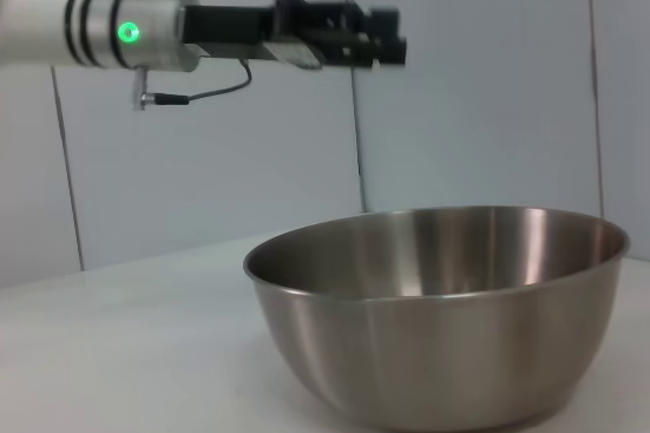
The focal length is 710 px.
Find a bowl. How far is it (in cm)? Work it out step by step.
Position in the image: (439, 323)
Edge pixels: (270, 330), (611, 311)
Apparent size = sqrt((611 - 270)^2 + (330 - 311)^2) = 342 px
Actual size: about 17.7 cm
Distance = focal length * actual size / apparent size = 710 * 17.7 / 342 = 36.7 cm
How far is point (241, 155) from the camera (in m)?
0.947
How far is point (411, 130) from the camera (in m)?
0.916
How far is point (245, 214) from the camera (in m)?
0.955
